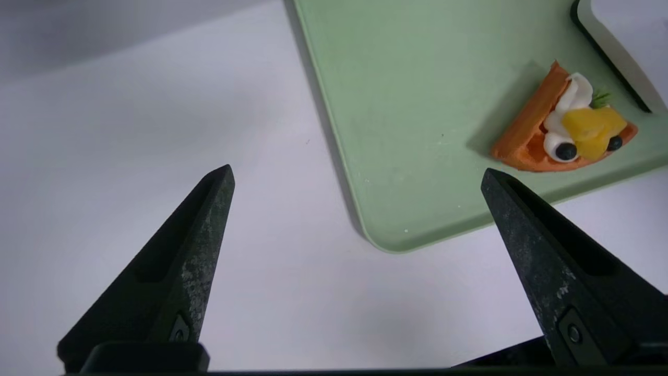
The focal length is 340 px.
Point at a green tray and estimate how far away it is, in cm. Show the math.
Pixel: (432, 67)
Edges: (333, 131), (596, 53)
Span in pixels = √((596 − 333)² + (131 − 53)²) = 274 px
True span ≈ 23.1 cm
Distance = focal length × true span / span in pixels = 340 × 23.1 / 274 = 28.7 cm
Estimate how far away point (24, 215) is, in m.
0.27
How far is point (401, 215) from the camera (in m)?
0.29
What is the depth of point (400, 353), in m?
0.33
